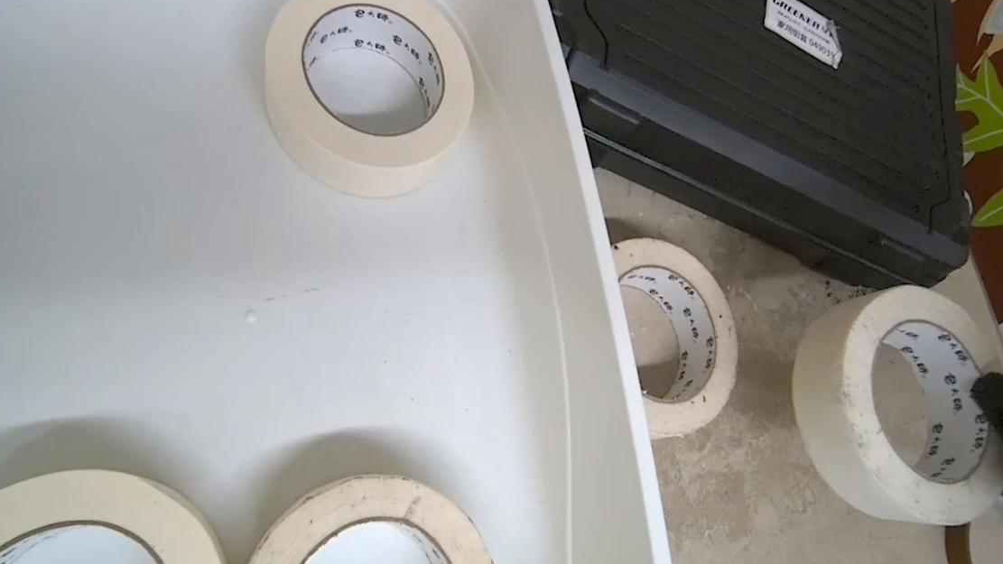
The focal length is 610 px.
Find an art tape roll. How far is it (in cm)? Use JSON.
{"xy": [371, 89], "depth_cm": 38.0}
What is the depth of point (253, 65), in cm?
35.4
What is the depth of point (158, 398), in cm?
29.2
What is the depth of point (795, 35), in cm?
43.3
